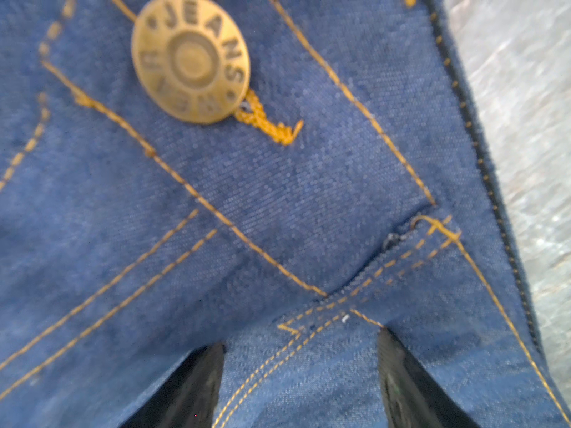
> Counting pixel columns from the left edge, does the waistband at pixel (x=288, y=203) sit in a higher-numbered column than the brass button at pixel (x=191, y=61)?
Yes
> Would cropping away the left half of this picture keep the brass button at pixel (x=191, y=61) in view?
No
